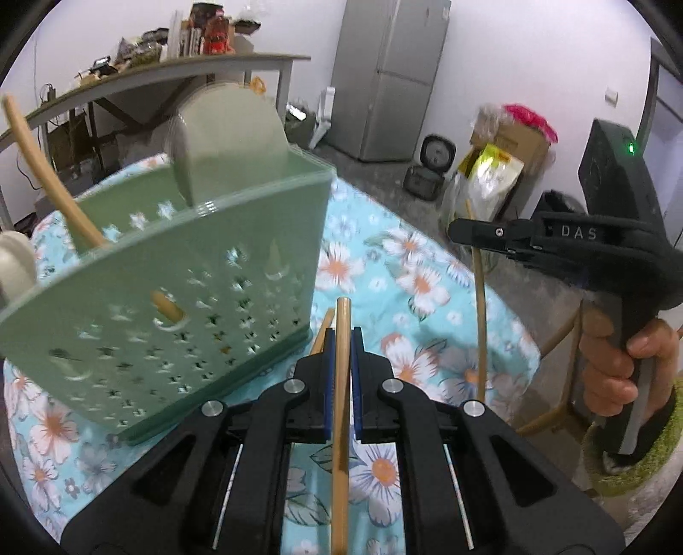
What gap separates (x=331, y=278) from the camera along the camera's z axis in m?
0.262

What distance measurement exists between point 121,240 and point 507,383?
30.4cm

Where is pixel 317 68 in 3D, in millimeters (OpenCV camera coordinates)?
(-222, -1744, 1753)

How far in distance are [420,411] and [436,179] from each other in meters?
1.751

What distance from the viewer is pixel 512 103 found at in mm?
1338

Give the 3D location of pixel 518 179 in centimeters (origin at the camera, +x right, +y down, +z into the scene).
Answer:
(112.5, -59.1, 134.0)

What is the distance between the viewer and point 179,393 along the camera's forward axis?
0.425ft

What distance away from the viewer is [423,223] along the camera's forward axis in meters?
1.407

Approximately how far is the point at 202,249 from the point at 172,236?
0.015 meters

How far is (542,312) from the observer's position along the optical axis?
1.094m

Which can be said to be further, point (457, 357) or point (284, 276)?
point (457, 357)

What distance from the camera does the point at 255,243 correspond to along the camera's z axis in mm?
110

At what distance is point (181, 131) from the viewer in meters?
0.084

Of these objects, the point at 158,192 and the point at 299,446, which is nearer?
the point at 158,192

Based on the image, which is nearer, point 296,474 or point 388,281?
point 296,474

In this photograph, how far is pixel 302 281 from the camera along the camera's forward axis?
15.8 centimetres

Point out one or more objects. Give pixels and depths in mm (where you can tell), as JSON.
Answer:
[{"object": "fridge", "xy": [384, 77], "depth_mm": 1481}, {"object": "pale green utensil", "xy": [226, 141], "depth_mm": 103}, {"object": "wooden chopstick", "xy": [340, 406]}, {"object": "floral tablecloth", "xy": [410, 273], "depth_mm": 285}, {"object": "rice cooker", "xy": [436, 154], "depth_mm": 1598}, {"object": "wooden handle", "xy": [43, 171]}]

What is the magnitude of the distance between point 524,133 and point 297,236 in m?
1.729
